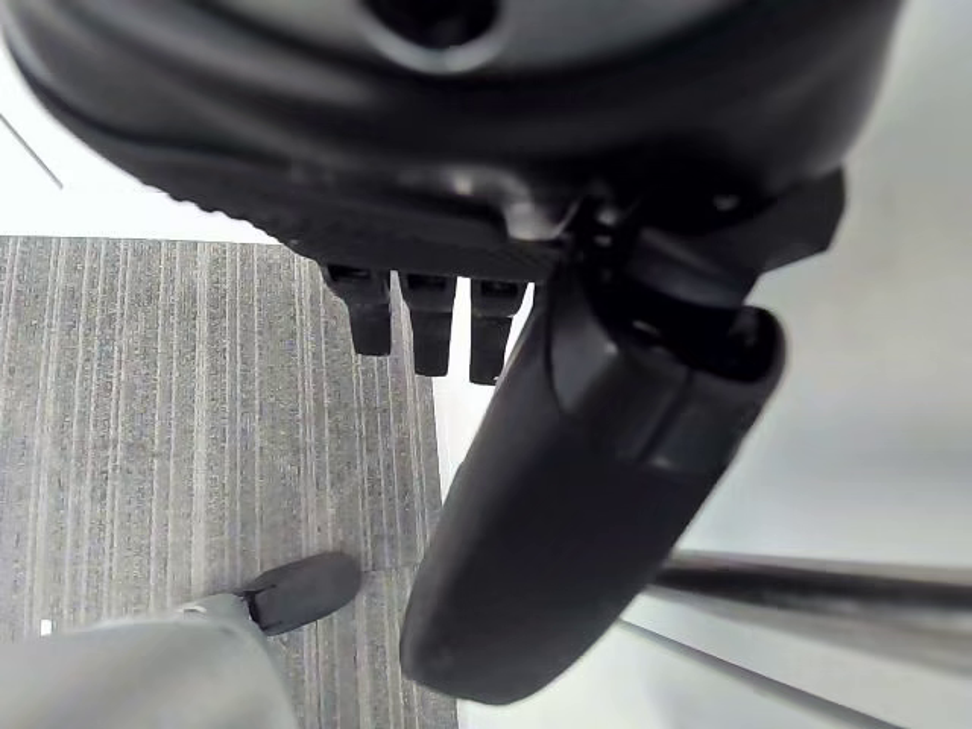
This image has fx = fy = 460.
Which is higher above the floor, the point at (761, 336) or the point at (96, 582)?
The point at (761, 336)
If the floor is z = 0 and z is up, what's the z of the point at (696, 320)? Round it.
Around 22 in
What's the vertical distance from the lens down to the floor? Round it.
Around 24 in
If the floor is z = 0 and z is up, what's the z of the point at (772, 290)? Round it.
Around 20 in
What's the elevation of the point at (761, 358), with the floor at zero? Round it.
Around 22 in
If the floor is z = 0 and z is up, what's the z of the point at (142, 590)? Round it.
Around 0 in
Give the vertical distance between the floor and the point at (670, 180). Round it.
Around 22 in
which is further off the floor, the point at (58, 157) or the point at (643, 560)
The point at (643, 560)
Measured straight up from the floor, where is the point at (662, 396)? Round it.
Around 22 in
